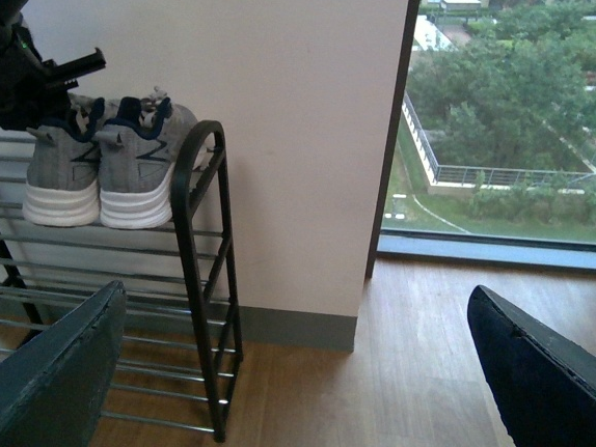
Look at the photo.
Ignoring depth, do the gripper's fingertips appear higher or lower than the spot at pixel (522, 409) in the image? In the image, the gripper's fingertips appear higher than the spot at pixel (522, 409).
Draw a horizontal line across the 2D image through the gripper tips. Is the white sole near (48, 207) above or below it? The white sole near (48, 207) appears above the gripper tips in the 2D image.
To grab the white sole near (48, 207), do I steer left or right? To bring the tool in line with the white sole near (48, 207), nudge it left.
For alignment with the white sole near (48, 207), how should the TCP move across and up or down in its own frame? To center the white sole near (48, 207) on the tool axis, the gripper moves 23.7 centimetres to the left and 15.3 centimetres down.
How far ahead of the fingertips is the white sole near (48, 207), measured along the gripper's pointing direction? Ignoring sideways offset, the white sole near (48, 207) is ahead of the fingertips along the gripper's axis by 29.8 centimetres.
